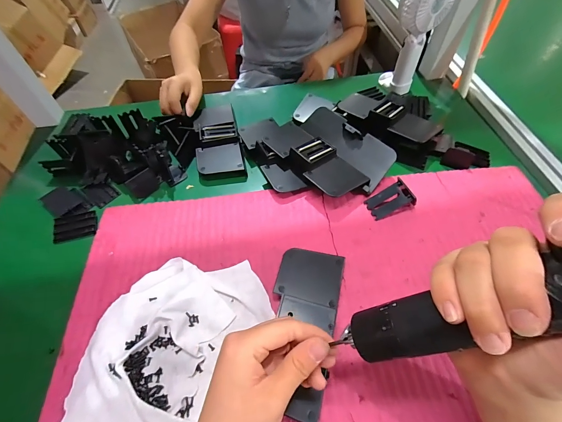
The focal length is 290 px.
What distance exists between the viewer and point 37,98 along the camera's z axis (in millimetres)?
463

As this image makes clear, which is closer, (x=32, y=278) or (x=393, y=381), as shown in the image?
(x=393, y=381)

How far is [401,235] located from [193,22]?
0.621 metres

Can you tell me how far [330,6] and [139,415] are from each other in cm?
88.1

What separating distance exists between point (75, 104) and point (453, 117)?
1940 millimetres

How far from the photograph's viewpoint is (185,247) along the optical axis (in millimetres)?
371

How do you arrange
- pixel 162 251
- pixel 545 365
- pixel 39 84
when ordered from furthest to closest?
1. pixel 39 84
2. pixel 162 251
3. pixel 545 365

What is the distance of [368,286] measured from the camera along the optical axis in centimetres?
33.4

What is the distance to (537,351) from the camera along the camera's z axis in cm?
14.4

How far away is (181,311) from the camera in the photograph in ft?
1.026

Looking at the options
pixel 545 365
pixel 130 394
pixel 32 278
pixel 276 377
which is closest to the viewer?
pixel 545 365

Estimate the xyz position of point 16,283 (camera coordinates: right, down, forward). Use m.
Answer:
(-0.358, 0.098, 0.388)

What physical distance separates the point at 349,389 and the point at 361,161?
28.8 cm

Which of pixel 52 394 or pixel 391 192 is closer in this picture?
pixel 52 394

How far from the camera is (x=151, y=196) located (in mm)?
422

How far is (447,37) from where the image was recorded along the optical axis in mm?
514

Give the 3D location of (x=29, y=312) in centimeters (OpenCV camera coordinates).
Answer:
(-35.0, 14.2, 39.9)

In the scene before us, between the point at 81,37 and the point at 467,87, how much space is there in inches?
97.38

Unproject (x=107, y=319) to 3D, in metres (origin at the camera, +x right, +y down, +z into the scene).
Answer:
(-0.190, 0.118, 0.313)

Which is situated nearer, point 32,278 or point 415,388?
point 415,388

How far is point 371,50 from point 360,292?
1805mm

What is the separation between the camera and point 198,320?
0.317 m

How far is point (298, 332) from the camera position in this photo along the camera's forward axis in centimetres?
21.9
